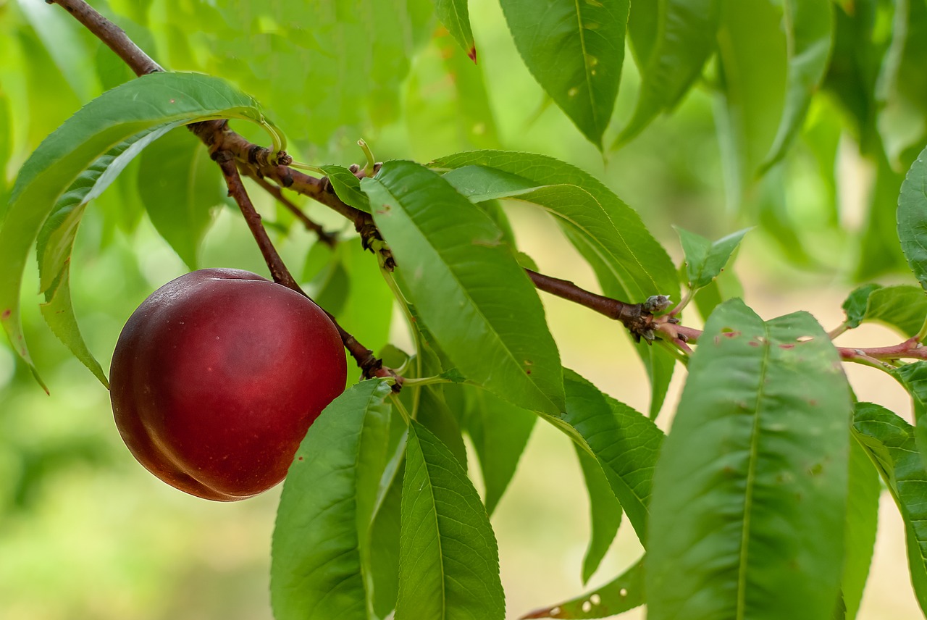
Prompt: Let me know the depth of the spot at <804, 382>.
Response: It's roughly 24.8 centimetres from the lens.

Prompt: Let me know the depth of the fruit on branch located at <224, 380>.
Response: It's roughly 30.3 centimetres from the lens.

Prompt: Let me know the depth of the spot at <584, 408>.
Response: It's roughly 31.6 centimetres from the lens.

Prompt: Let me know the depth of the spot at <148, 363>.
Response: It's roughly 30.5 centimetres from the lens.

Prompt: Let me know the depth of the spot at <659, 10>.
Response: It's roughly 37.9 centimetres from the lens.

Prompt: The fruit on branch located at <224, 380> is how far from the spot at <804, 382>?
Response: approx 14.7 centimetres

